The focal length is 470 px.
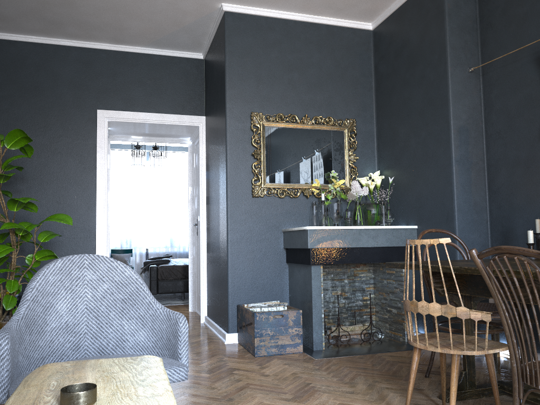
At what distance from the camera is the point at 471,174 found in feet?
11.7

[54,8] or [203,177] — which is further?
[203,177]

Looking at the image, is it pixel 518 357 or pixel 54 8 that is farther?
pixel 54 8

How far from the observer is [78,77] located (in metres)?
4.89

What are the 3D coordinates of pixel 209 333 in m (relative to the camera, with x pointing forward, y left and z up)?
(4.46, 0.58, -1.18)

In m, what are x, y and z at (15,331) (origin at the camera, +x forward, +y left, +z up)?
(1.57, 0.86, -0.41)

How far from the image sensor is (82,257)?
6.30 ft

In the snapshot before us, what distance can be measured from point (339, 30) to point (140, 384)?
4.27 metres

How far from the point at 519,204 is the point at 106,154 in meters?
3.87

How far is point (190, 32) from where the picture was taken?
4.75 meters

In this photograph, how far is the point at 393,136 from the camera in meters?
4.29

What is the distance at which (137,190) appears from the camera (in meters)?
9.42

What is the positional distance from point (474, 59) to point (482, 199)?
1.09 m

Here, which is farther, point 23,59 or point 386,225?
point 23,59

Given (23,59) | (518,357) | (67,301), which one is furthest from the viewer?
(23,59)

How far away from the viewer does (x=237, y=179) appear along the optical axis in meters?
4.14

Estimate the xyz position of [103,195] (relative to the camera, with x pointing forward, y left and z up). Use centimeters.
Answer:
(484, 173, 15)

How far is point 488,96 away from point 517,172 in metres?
0.66

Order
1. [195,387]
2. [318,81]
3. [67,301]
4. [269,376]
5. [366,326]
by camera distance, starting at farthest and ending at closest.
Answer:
[318,81], [366,326], [269,376], [195,387], [67,301]

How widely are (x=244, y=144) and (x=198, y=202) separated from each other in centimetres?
190

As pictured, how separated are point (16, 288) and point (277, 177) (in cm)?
227

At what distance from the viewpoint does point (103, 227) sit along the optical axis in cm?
482

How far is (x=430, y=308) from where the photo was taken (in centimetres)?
204
